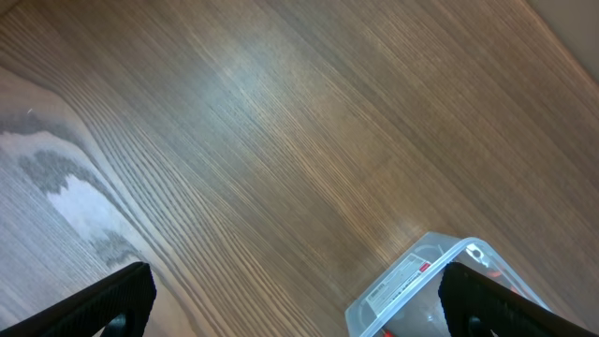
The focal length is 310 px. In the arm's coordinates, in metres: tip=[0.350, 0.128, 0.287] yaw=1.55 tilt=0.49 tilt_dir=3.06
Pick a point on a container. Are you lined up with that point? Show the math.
Container: at (398, 304)
Where the gripper would land: (292, 202)
Gap right in the picture ≈ 0.106 m
Gap up in the picture ≈ -0.093 m
Picture right, in the arm's axes = (cos(yaw), sin(yaw)) = (cos(1.55), sin(1.55)) = (0.021, 1.000)
Picture up, in the arm's axes = (-sin(yaw), cos(yaw)) = (-1.000, 0.021)
Move = gap right × picture right + gap up × picture up = 0.106 × (0.021, 1.000) + (-0.093) × (-1.000, 0.021) = (0.095, 0.104) m
Target = tip + move = (0.350, 0.128) + (0.095, 0.104) = (0.445, 0.232) m
Length of the move = √(0.095² + 0.104²) = 0.141 m
Lined up (within 0.02 m)? 0.141 ≥ 0.02, so no
